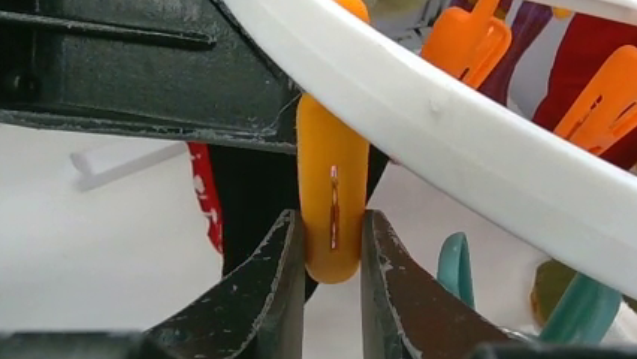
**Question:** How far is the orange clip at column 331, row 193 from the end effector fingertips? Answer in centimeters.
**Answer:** Around 2.3 cm to the orange clip at column 331, row 193.

